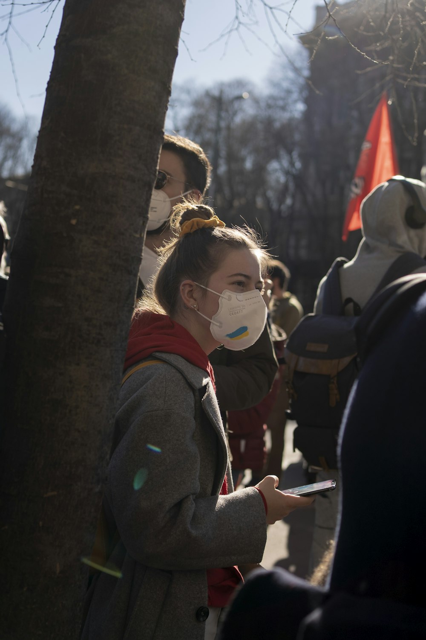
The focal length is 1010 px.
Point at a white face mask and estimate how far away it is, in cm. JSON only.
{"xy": [237, 318], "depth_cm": 196.0}
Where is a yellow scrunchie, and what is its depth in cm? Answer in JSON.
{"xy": [199, 225], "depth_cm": 201.9}
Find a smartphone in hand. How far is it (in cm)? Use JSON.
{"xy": [312, 488], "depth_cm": 180.1}
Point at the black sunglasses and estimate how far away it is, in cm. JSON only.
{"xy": [165, 179], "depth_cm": 244.5}
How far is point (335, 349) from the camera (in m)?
2.617
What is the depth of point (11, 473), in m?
1.485
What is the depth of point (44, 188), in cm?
149.0
